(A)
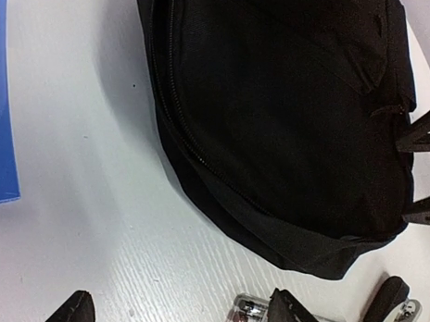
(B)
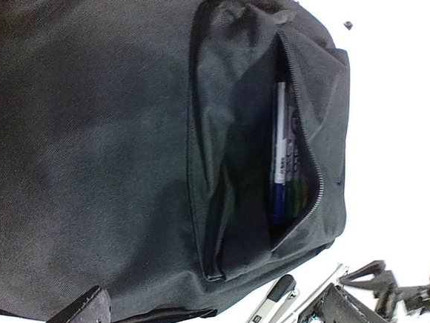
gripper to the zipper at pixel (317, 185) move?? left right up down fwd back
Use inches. right by 2.5; up by 0.4; forward by 3.1
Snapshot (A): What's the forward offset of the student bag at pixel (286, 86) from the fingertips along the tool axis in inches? 7.6
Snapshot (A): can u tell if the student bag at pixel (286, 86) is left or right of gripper right
